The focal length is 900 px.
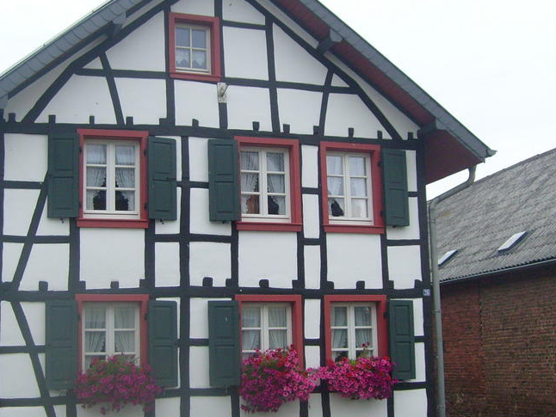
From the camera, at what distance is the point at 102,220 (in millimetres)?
11814

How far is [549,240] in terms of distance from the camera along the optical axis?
18.2 metres

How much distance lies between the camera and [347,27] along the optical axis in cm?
1304

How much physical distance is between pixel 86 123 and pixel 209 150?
172cm

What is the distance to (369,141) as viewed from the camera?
532 inches

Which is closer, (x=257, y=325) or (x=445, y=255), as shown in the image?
(x=257, y=325)

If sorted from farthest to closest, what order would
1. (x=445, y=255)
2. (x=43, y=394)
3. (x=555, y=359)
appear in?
1. (x=445, y=255)
2. (x=555, y=359)
3. (x=43, y=394)

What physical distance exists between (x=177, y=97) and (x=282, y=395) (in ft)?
14.3

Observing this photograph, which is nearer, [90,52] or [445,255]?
[90,52]

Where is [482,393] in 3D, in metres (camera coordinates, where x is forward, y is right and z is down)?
(20.15, 4.51, 4.09)

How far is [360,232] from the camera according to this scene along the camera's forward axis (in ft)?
43.2

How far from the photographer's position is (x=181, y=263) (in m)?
12.2

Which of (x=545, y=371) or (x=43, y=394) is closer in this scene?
(x=43, y=394)

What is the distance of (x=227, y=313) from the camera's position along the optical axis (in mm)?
12149

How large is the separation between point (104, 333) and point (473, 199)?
633 inches

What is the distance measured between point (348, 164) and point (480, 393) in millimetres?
8953

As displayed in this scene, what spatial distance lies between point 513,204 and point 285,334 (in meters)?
11.3

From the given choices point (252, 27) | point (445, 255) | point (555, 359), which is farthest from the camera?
point (445, 255)

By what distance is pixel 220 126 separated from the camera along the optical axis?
12.7m

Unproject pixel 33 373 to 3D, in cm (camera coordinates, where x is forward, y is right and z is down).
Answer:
(1119, -307, 208)

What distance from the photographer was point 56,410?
11237 mm

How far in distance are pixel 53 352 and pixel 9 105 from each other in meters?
3.27

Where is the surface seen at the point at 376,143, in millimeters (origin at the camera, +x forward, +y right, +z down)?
(13536, 1467, -976)
